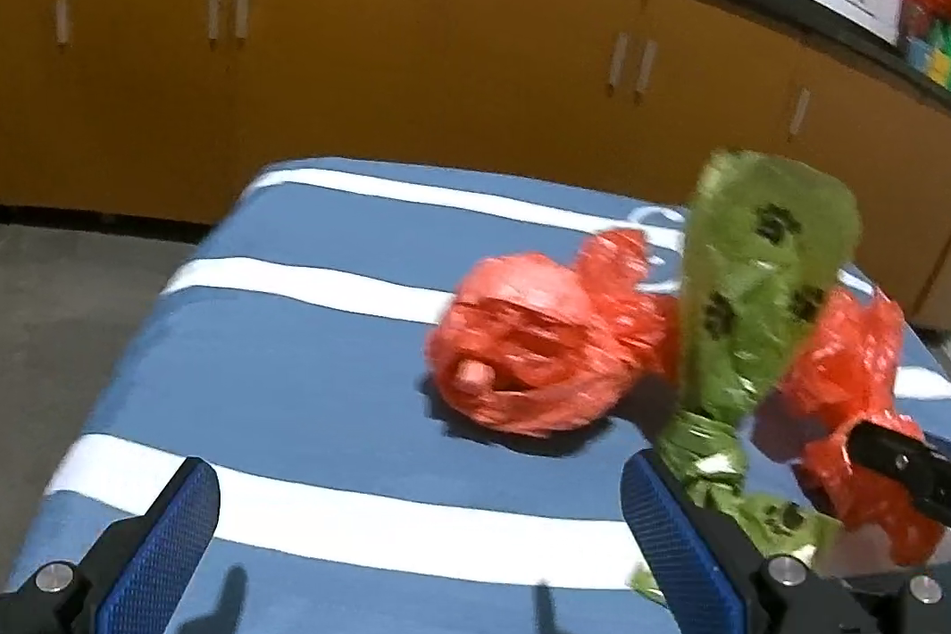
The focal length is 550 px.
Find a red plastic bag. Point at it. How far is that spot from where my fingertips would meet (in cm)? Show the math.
Where the fingertips would meet: at (422, 451), depth ≈ 13.1 cm
Red plastic bag: at (536, 347), depth ≈ 18.8 cm
Forward = object depth - fingertip depth = 18.8 - 13.1 = 5.7 cm
Right of the fingertips ≈ 3.9 cm
Down from the fingertips ≈ -2.1 cm
Straight-line distance = √(forward² + right² + down²) = √(5.7² + 3.9² + (-2.1)²) = 7.2 cm
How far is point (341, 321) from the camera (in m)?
0.26
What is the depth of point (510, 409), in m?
0.20
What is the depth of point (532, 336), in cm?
18.6
